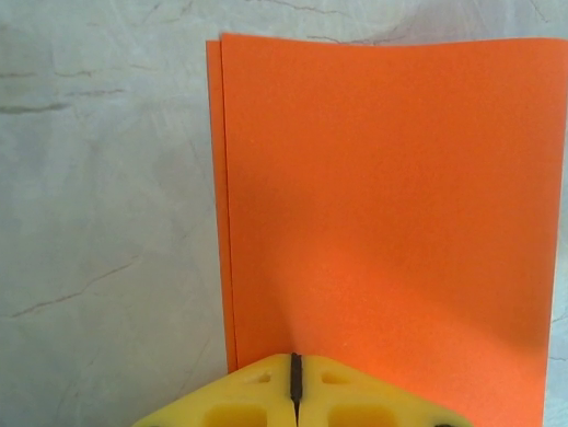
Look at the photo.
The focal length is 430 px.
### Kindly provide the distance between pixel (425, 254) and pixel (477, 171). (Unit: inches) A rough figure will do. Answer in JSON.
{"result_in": 1}

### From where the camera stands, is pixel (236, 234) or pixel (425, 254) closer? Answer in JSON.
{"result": "pixel (236, 234)"}

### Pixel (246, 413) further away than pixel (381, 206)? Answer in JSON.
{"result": false}

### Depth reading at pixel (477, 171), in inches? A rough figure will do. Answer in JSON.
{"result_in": 5}

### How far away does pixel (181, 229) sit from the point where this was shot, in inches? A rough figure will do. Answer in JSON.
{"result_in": 3}

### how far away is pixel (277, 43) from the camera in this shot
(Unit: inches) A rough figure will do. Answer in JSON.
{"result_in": 3}

